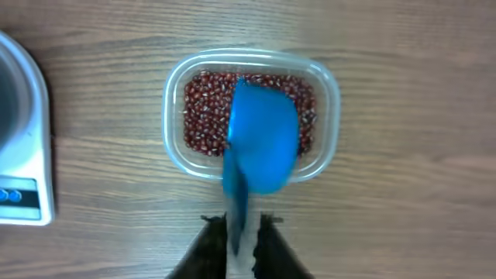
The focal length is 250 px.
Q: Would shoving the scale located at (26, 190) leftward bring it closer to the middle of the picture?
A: no
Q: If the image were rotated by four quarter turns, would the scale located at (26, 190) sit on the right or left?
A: left
